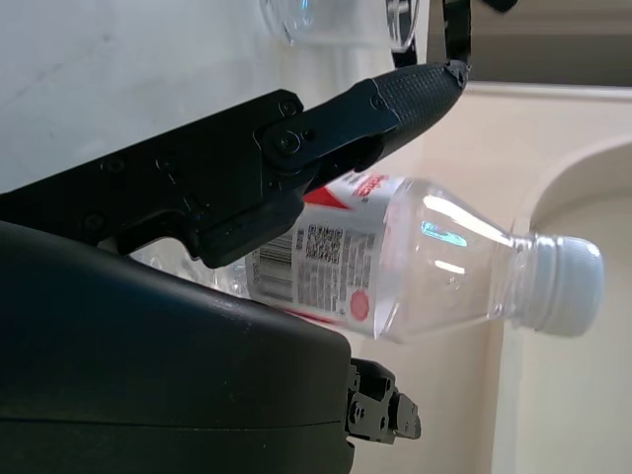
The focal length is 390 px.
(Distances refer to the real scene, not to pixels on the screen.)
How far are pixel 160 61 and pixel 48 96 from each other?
54mm

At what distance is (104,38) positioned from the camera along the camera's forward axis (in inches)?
5.61

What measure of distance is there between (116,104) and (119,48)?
0.02m

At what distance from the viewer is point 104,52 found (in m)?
0.14

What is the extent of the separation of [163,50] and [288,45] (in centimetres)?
12.2

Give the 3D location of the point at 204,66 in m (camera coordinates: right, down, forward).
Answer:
(-0.061, -0.087, 0.196)

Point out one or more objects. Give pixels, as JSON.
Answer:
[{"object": "bottle", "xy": [395, 263]}]

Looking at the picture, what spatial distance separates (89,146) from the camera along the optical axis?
0.480 ft

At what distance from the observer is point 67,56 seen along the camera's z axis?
13.2 centimetres

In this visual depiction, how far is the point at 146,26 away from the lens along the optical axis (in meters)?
0.16

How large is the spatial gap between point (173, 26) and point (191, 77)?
2.4 cm

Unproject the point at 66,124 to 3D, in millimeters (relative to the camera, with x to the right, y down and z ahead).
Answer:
(-91, -40, 136)

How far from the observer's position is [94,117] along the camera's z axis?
14.6 centimetres

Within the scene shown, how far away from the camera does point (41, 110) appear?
0.418ft

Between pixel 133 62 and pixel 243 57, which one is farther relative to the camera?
pixel 243 57

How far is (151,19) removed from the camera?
0.525 ft
